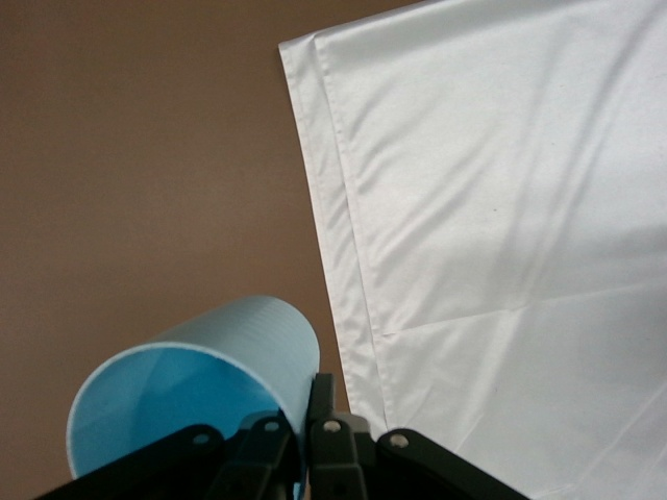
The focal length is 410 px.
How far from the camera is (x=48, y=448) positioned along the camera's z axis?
1.858 feet

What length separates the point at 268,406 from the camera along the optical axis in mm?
201

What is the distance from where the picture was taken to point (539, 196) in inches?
17.31

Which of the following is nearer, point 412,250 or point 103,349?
point 412,250

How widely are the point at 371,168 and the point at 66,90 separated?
0.384 metres

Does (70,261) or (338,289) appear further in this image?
(70,261)

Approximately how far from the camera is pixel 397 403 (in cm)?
49.5

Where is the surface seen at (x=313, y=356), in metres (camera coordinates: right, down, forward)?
(-0.010, 0.044, 0.174)

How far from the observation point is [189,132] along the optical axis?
0.478 metres

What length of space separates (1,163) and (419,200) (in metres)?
0.527

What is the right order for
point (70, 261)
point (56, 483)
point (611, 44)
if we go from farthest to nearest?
point (56, 483) > point (70, 261) > point (611, 44)

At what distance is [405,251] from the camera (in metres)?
0.467

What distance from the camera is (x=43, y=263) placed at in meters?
0.526

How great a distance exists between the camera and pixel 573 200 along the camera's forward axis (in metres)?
0.436

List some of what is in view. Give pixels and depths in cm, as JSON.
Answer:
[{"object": "blue cup", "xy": [199, 386], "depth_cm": 18.6}]

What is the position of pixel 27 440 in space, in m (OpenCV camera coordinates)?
(-0.438, 0.263, 0.568)

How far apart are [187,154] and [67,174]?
16.2 centimetres

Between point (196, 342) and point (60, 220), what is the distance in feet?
1.666
